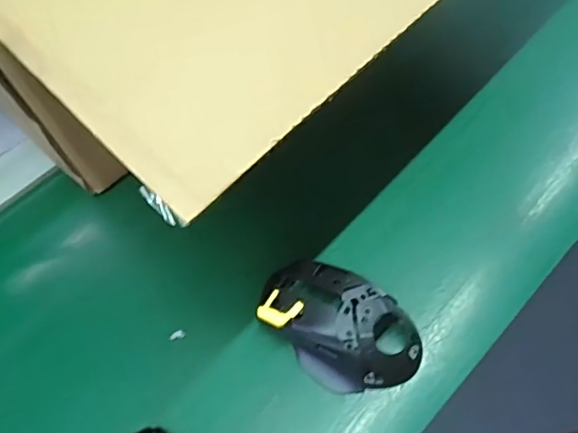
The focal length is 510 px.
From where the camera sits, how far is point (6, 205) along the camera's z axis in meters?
0.452

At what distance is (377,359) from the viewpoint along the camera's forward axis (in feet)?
1.090

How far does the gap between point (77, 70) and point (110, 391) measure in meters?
0.385

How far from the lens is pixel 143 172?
0.256 meters

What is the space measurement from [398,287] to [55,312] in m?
0.333

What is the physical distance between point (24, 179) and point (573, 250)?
460mm

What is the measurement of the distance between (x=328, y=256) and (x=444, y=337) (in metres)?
0.103

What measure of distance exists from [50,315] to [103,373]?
0.089m

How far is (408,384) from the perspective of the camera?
1.100 feet

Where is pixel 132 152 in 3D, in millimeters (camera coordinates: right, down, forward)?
(-77, -31, 257)

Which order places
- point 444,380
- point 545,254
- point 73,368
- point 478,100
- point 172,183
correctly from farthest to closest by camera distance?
point 73,368 → point 478,100 → point 545,254 → point 444,380 → point 172,183

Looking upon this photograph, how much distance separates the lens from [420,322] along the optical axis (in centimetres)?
35.8

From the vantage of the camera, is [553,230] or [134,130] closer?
[134,130]

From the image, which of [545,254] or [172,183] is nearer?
[172,183]

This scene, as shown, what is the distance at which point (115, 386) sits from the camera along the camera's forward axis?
0.549m

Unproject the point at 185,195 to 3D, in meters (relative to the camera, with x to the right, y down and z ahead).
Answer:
(-0.050, -0.010, 0.256)

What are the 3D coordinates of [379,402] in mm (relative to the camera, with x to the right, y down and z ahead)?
(60, 122, 334)

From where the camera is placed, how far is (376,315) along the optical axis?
331 millimetres

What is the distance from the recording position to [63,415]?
530mm

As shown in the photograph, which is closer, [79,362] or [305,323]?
[305,323]

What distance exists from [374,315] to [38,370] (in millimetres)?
349

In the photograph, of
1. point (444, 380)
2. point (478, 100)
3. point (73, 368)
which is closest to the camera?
point (444, 380)

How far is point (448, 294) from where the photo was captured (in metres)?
0.366
